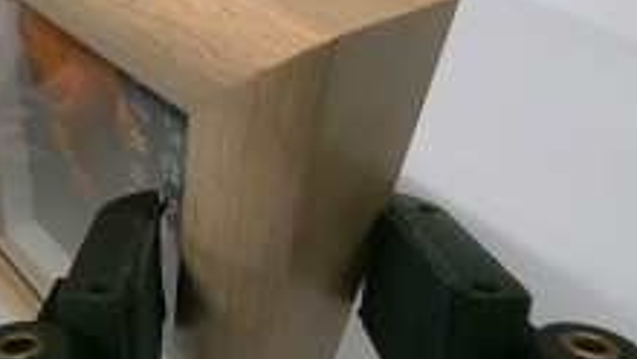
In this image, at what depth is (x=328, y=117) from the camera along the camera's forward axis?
6.8 centimetres

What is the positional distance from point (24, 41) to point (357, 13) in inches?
3.00

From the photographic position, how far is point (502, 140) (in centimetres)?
20.9

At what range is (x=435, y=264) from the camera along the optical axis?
82 mm

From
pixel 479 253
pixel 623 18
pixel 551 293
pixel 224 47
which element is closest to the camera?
pixel 224 47

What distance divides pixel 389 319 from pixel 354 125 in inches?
1.36

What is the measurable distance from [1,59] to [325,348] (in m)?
0.089

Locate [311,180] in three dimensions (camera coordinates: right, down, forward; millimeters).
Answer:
(-1, 0, 71)

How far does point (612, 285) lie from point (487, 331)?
117mm

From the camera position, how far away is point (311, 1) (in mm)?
68

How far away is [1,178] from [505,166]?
0.481 ft

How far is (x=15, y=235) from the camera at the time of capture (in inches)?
6.47

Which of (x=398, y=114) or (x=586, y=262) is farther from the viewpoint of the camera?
(x=586, y=262)

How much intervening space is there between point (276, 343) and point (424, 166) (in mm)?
129

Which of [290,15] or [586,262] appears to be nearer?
[290,15]

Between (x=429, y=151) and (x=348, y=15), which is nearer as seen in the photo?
(x=348, y=15)

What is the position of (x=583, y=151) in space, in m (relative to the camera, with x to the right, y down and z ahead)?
(0.078, -0.008, 0.205)

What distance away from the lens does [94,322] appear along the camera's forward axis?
6.8 centimetres

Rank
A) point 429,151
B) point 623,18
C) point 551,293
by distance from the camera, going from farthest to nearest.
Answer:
point 623,18
point 429,151
point 551,293

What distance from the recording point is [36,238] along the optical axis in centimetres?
15.7

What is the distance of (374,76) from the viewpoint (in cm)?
7.2

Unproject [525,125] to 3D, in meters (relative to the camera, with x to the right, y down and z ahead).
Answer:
(0.063, -0.016, 0.212)

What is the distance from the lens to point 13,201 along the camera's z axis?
0.514 ft
